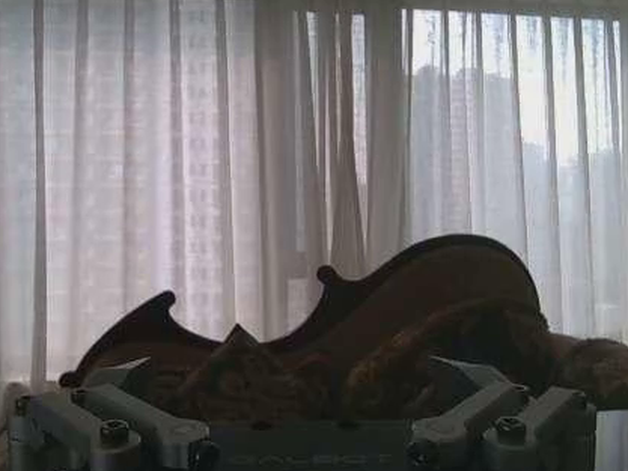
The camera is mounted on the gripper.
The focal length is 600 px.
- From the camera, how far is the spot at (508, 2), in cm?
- 295.5 centimetres
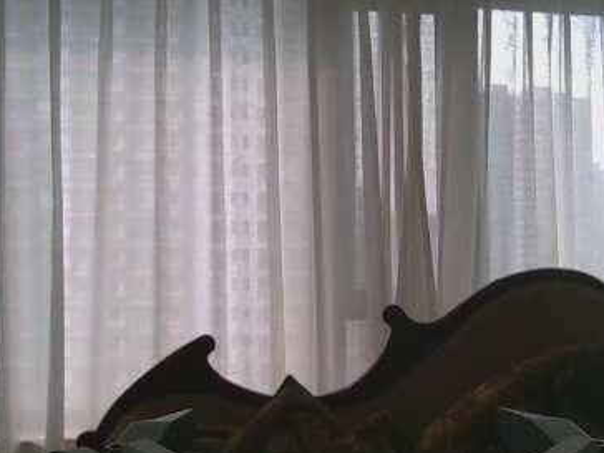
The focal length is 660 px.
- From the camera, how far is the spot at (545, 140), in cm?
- 269.5 centimetres
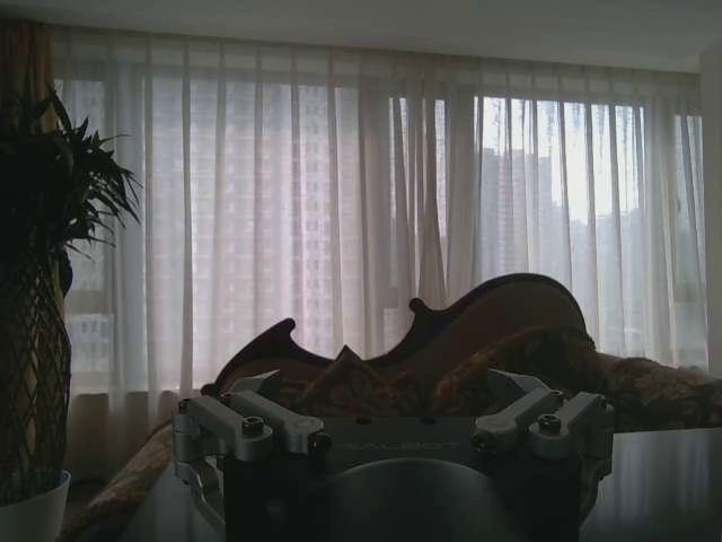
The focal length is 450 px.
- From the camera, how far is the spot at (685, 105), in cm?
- 286.8 centimetres
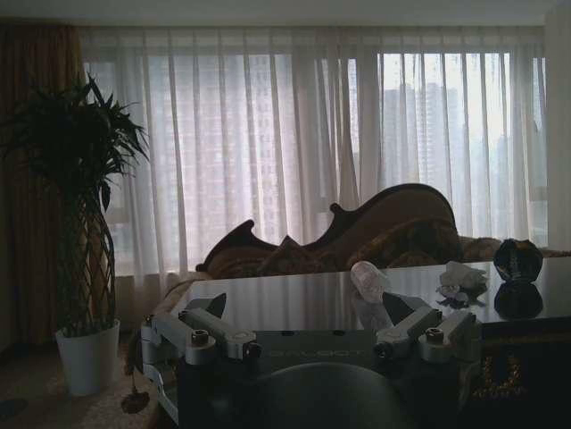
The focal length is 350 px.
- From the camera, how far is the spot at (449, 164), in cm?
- 293.4 centimetres
